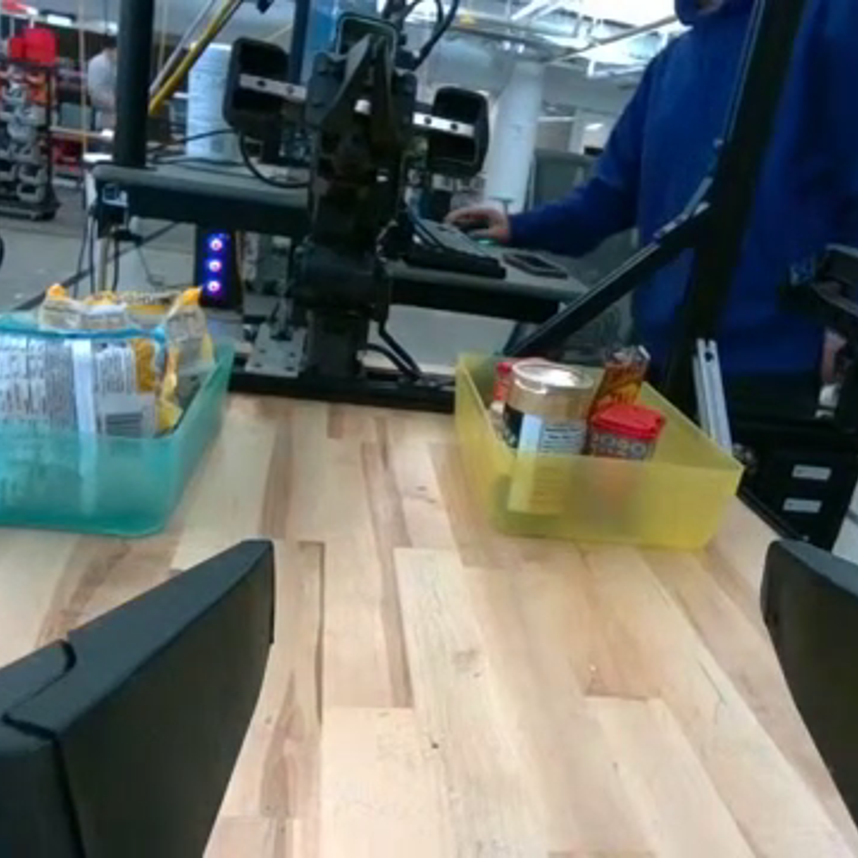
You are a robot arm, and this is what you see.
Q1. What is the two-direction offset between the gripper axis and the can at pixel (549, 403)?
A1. To line the gripper up with the can at pixel (549, 403) in its own frame, it should move 5.0 cm right and 10.0 cm down.

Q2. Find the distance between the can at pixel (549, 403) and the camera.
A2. The distance between the lens and the can at pixel (549, 403) is 51.6 cm.

